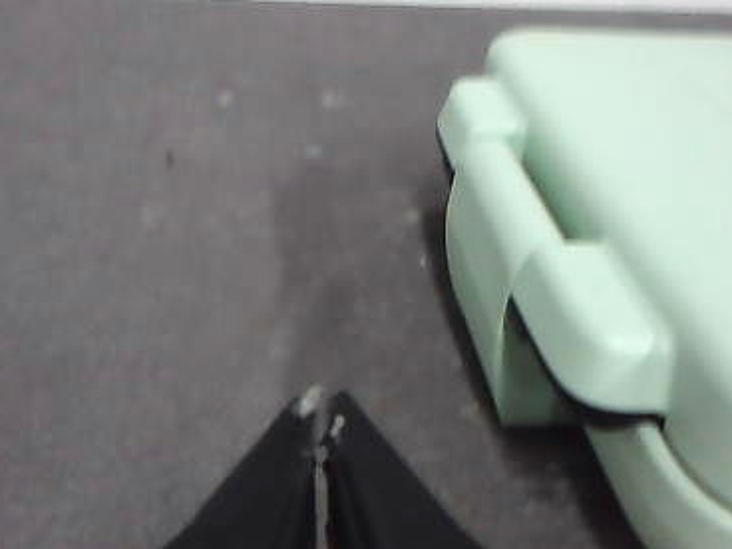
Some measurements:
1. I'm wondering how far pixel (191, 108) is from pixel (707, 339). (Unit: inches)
13.8 inches
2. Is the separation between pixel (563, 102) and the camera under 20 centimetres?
nope
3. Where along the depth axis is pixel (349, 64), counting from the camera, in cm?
58.1 centimetres
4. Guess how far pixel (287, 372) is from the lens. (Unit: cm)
32.7 centimetres
